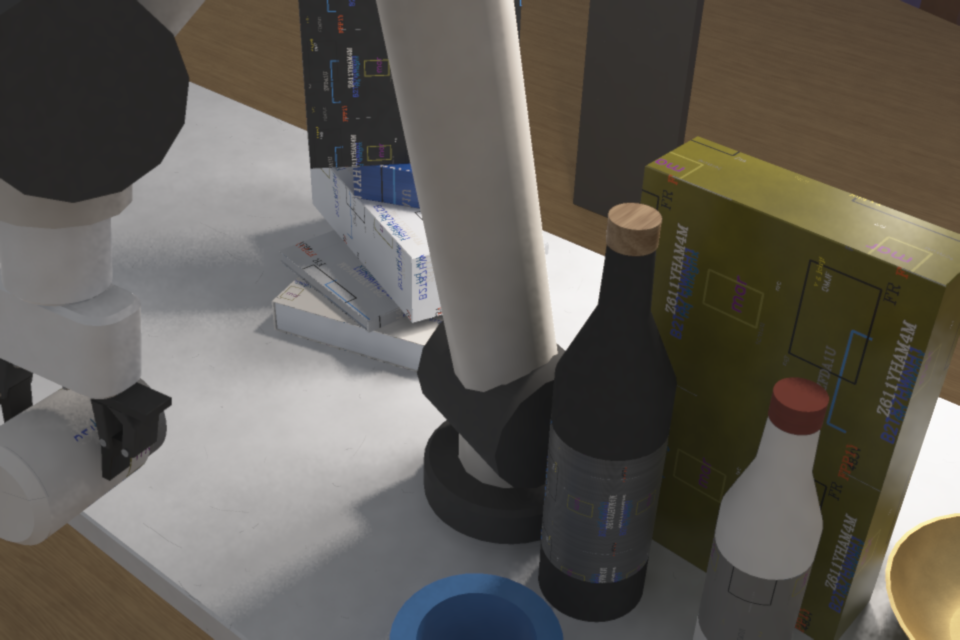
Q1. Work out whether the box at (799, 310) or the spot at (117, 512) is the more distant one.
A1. the spot at (117, 512)

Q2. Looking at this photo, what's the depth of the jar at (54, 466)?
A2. approx. 595 millimeters

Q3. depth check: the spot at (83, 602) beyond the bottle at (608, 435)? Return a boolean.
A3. true

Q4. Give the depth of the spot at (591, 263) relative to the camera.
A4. approx. 1155 millimeters

